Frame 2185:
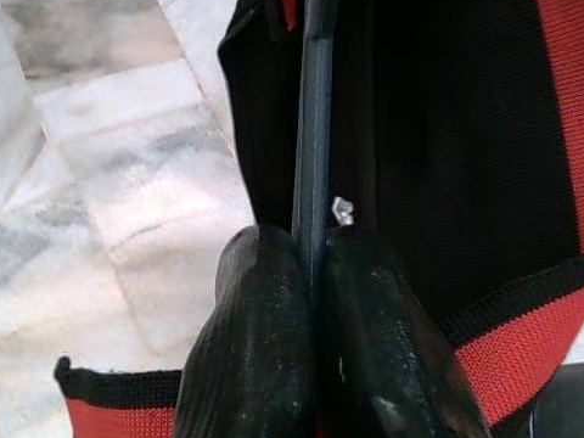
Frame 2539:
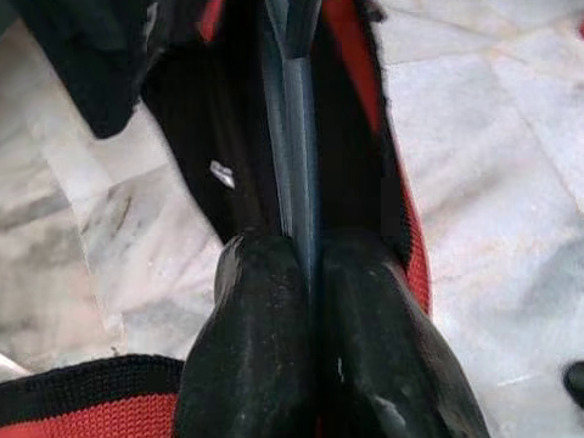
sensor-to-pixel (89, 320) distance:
998 mm
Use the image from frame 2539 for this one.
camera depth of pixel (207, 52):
149 mm
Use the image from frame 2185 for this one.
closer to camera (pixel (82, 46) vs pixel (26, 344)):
pixel (26, 344)
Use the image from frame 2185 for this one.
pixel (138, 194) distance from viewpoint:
903 mm
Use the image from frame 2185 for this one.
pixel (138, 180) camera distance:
911 mm
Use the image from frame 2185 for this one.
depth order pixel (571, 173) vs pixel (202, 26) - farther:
pixel (202, 26)
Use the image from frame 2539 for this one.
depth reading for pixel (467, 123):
1013 mm
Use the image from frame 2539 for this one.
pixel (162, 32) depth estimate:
152 mm
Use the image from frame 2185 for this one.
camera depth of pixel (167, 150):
934 mm
